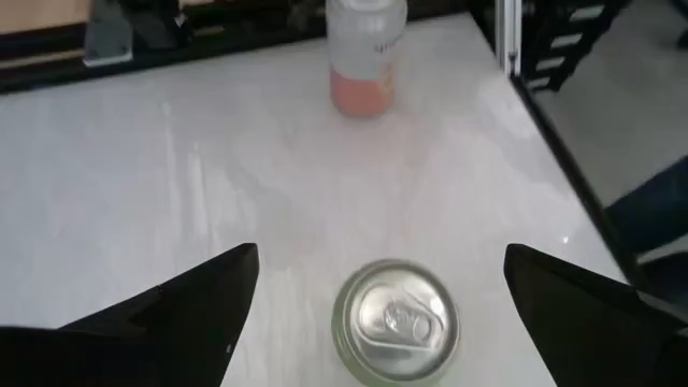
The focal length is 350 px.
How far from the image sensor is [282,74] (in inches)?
15.24

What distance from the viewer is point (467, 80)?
388 mm

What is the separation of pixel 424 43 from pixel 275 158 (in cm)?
22.7

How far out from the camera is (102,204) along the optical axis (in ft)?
1.054

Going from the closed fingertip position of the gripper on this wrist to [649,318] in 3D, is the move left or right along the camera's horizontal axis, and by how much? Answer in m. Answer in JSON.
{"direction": "right", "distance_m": 0.044}

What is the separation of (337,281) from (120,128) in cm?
27.3

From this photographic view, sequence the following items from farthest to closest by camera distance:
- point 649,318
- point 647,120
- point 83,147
1. point 647,120
2. point 83,147
3. point 649,318

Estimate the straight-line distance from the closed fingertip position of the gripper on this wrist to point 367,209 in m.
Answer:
0.211

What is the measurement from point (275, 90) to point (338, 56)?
107 mm

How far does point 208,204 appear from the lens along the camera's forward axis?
0.321 metres

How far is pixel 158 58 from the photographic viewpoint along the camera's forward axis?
38.1 centimetres

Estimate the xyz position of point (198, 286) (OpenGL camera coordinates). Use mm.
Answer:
(-32, -19, -75)

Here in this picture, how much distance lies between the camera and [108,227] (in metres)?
0.312

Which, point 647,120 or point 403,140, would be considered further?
point 647,120

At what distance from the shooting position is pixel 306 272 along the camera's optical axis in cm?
29.6

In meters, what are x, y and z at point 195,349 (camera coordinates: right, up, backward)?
(-0.032, -0.032, -0.073)

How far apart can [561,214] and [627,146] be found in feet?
3.684

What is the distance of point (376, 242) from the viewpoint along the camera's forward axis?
1.008 feet

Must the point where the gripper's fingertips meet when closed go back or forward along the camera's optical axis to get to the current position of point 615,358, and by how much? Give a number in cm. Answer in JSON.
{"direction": "back", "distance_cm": 4.3}

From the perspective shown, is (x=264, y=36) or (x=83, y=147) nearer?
(x=83, y=147)

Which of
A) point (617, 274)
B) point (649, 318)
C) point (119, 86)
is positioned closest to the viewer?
point (649, 318)

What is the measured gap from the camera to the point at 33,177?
0.333 meters

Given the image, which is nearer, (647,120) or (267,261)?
(267,261)

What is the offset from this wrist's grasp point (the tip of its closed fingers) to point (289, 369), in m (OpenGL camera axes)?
(-0.054, -0.113, -0.156)

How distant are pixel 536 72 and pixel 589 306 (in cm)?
58.6

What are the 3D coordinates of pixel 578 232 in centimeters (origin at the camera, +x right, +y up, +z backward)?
(21.0, -3.2, -31.2)

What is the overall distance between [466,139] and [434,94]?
6.4 centimetres
